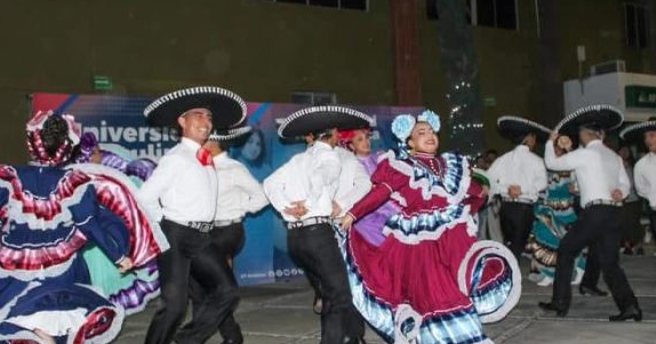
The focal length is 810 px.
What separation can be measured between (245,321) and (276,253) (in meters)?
3.41

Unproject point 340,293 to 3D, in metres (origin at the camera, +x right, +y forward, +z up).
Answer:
(0.08, 5.52, -0.82)

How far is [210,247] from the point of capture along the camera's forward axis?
562cm

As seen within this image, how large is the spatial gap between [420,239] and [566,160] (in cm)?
257

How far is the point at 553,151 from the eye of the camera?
8015 millimetres

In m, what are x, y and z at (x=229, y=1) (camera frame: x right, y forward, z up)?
(-2.05, 17.01, 3.53)

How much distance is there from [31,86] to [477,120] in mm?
8471

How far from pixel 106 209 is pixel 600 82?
18234 mm

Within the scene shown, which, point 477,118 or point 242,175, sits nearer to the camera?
point 242,175

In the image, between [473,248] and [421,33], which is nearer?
[473,248]

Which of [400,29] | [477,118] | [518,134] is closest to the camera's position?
[518,134]

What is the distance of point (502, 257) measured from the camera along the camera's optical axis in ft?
19.4

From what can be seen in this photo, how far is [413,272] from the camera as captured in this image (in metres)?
5.69

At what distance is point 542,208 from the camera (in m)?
10.4

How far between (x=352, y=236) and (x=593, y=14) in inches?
732

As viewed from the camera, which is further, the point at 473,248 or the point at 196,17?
the point at 196,17

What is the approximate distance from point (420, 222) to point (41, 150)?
256cm

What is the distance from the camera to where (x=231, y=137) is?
311 inches

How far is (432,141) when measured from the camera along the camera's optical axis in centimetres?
582

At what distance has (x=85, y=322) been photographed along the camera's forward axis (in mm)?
5054

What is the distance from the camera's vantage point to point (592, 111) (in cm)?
755

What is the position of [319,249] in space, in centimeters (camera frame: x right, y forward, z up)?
(-6, 561, -54)

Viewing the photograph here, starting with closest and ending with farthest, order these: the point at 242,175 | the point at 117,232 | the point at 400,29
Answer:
the point at 117,232, the point at 242,175, the point at 400,29
